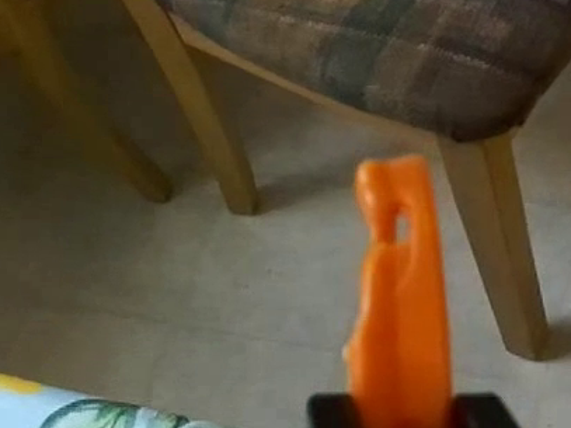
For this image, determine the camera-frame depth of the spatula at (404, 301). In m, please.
About 0.168 m.
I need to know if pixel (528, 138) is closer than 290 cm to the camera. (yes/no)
Yes
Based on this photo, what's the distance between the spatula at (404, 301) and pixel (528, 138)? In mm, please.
They're about 1156 mm apart.
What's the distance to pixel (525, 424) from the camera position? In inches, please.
Roughly 43.1 in.
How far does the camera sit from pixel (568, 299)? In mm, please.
1159 mm from the camera.
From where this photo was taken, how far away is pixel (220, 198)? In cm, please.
The camera is 137.1 cm from pixel (220, 198).
